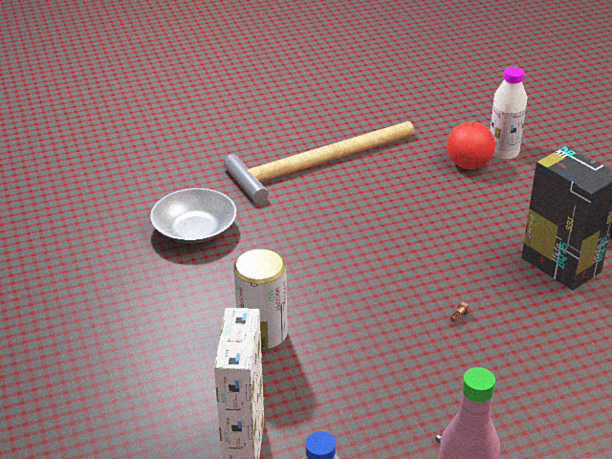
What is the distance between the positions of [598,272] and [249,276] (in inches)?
20.43

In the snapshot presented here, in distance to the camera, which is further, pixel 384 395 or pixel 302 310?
pixel 302 310

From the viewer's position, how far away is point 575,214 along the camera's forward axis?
139.0cm

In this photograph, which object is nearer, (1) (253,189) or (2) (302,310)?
(2) (302,310)

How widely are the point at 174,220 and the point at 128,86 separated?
1.421ft

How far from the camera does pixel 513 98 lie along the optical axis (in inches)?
64.95

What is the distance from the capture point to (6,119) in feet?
5.979

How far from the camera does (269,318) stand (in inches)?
52.27

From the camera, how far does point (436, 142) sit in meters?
1.755

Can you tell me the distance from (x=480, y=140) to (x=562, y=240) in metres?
0.279

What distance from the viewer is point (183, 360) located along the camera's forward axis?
1.350 meters

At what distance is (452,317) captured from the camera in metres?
1.395

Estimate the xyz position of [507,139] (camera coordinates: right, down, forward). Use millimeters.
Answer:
(327, -147, 1692)

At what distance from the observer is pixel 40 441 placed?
4.077 feet

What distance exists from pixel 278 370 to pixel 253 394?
0.677 ft

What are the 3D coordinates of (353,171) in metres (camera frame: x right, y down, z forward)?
(0.077, -0.094, 1.689)

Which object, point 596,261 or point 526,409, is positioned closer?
point 526,409
